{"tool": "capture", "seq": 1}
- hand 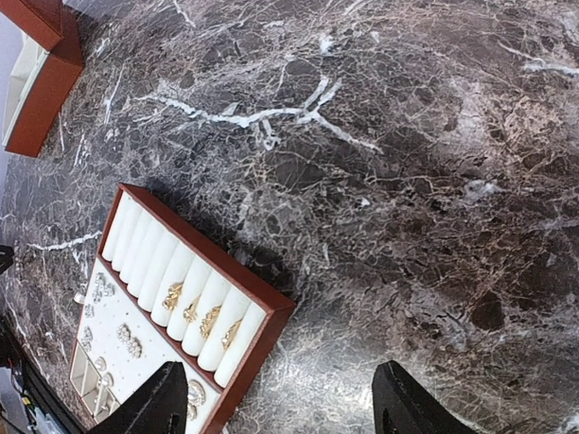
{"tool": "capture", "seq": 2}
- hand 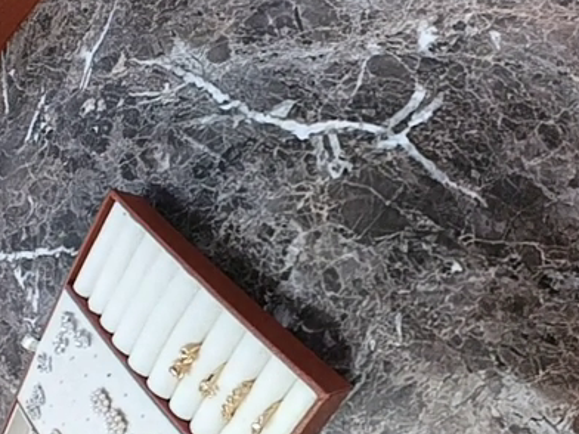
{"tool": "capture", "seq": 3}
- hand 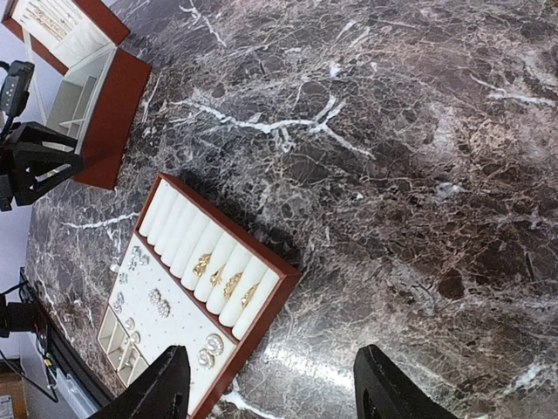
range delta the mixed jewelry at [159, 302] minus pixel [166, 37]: -4.6 inches.
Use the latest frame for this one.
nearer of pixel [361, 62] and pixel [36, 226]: Pixel [361, 62].
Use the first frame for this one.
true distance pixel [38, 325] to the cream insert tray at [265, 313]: 15.7 inches.
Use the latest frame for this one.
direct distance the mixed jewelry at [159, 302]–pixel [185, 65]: 10.0 inches.
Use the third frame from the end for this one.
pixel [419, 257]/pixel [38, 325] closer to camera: Pixel [419, 257].
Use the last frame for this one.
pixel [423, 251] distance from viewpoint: 6.1 inches.
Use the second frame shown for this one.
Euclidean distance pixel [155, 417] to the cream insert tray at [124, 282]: 2.6 inches.
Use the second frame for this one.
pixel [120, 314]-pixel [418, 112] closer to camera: Pixel [418, 112].
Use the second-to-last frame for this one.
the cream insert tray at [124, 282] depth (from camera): 9.4 inches.
